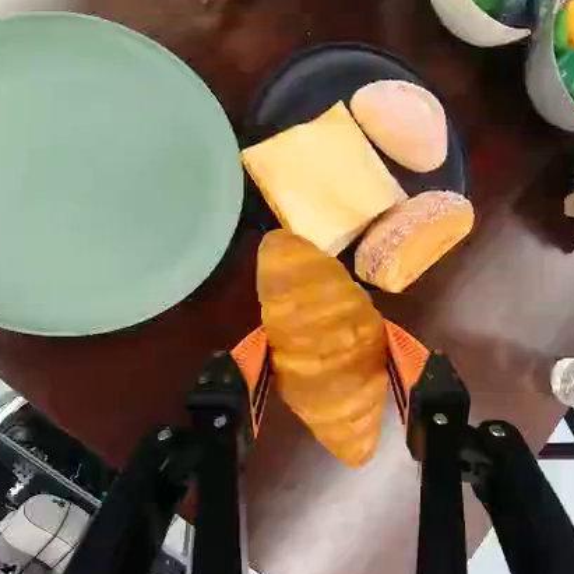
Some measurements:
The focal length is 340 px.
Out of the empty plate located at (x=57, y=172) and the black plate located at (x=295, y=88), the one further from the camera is the black plate.
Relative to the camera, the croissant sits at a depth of 16.0cm.
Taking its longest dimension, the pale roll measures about 10.5cm.
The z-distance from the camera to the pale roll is 32.2cm.
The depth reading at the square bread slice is 30.5cm.
